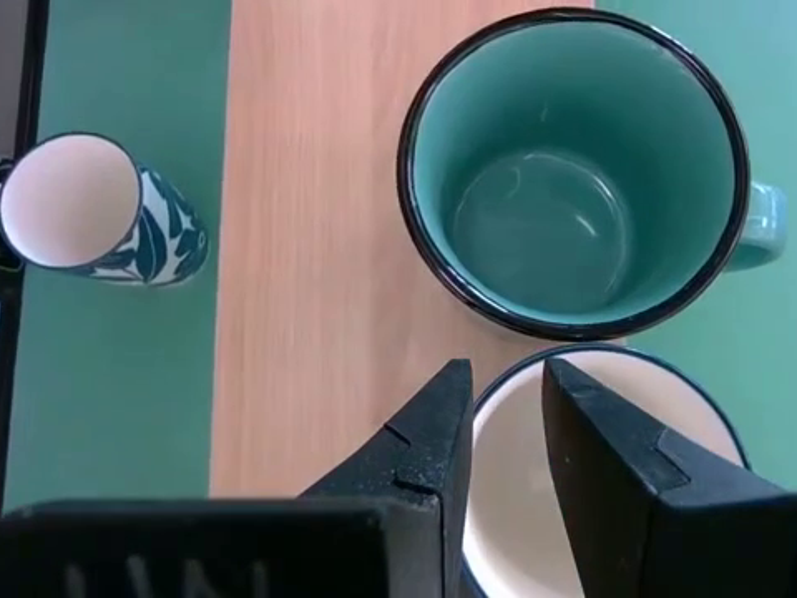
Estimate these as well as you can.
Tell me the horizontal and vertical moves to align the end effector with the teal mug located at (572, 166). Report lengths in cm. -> right by 4.0cm / up by 2.4cm
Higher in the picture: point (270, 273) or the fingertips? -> point (270, 273)
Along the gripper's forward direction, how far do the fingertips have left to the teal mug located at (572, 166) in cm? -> 16.7cm
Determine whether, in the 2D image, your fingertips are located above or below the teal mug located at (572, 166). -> below
